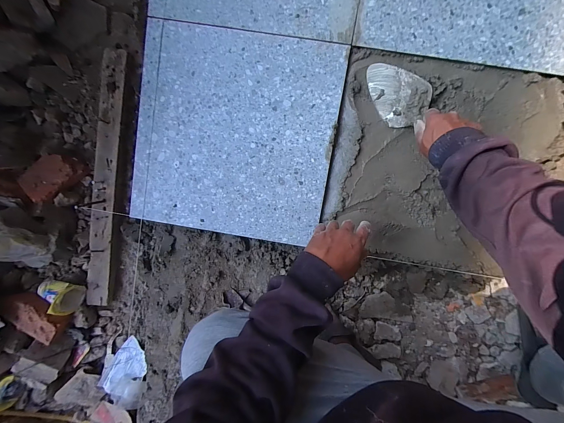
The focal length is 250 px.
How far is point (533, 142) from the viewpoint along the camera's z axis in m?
0.484

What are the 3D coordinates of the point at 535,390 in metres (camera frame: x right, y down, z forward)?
(0.516, 0.365, 0.516)

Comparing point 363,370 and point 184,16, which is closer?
point 363,370

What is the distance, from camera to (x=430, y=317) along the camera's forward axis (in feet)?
1.981

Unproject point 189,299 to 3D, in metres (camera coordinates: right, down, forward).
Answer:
(-0.208, 0.197, 0.571)

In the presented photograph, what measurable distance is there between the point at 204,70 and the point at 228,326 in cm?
46.1

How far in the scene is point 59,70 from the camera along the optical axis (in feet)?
1.911

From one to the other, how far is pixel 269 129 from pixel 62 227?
0.551 meters

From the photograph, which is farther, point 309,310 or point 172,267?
point 172,267

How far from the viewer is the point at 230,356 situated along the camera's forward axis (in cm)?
26.9

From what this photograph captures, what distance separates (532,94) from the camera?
1.565 feet

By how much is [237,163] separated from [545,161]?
1.967 feet

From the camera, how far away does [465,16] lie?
0.460m

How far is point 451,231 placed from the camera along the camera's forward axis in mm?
512

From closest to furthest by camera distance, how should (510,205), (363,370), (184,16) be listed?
1. (510,205)
2. (363,370)
3. (184,16)

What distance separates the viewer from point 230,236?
557 millimetres

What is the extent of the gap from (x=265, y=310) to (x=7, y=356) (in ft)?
2.501

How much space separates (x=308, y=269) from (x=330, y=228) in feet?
0.280

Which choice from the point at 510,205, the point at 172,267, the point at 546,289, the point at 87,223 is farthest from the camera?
the point at 87,223

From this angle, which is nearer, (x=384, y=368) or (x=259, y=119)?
(x=259, y=119)

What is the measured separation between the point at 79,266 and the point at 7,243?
0.474 feet

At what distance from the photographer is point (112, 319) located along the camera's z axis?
671 millimetres

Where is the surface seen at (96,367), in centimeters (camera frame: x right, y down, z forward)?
(-49.2, 41.3, 67.1)
